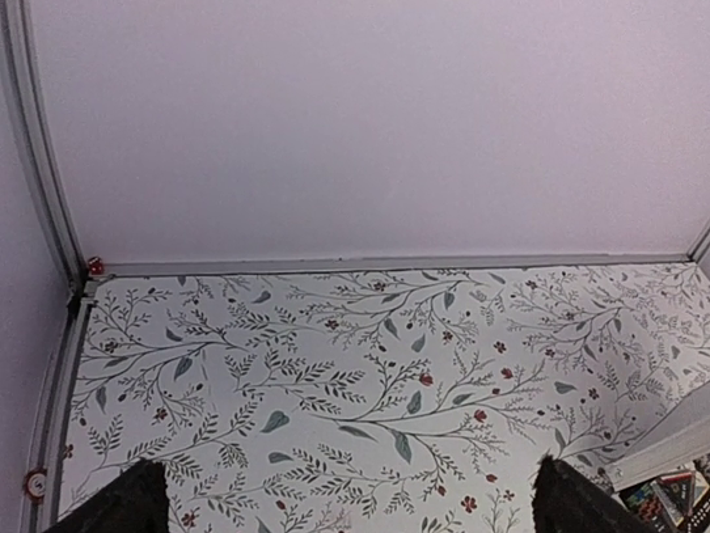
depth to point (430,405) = 46.6 centimetres.
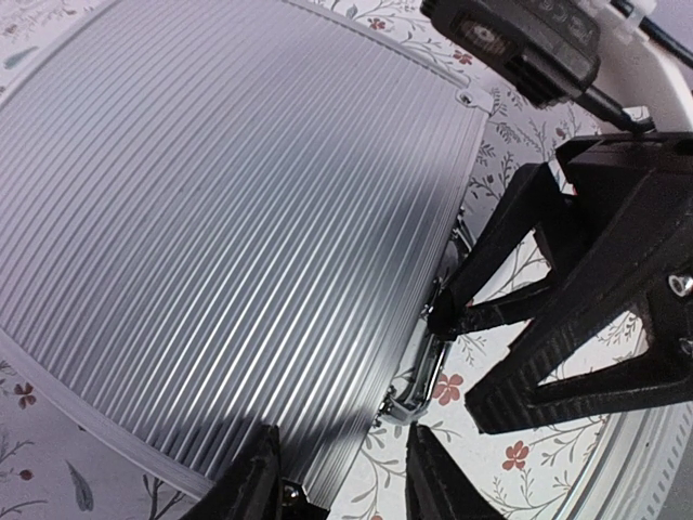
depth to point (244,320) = 10.5 centimetres.
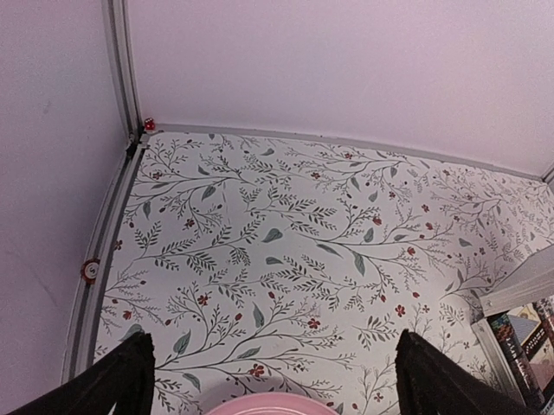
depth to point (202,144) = 49.7 centimetres.
